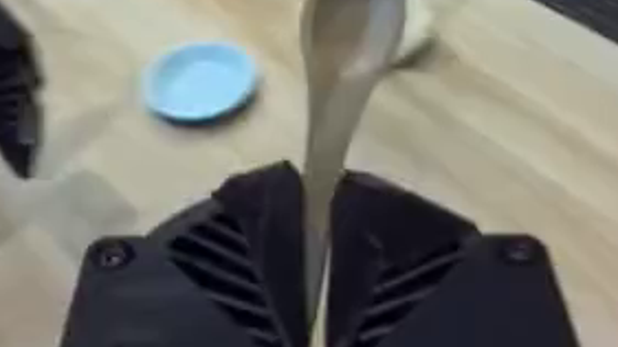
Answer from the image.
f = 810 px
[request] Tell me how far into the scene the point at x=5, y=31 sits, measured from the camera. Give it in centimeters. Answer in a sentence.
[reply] The point at x=5, y=31 is at a depth of 38.3cm.
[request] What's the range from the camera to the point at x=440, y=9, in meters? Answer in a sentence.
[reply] The camera sees the point at x=440, y=9 at a depth of 0.604m.
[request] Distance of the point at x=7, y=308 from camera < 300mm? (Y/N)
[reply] N
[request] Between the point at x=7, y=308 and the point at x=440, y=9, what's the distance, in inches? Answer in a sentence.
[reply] Measured point to point, the point at x=7, y=308 and the point at x=440, y=9 are 14.4in apart.
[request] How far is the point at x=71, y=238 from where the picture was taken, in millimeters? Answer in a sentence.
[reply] The camera sees the point at x=71, y=238 at a depth of 493mm.
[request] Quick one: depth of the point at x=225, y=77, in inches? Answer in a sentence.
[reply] The distance between the lens and the point at x=225, y=77 is 22.4in.
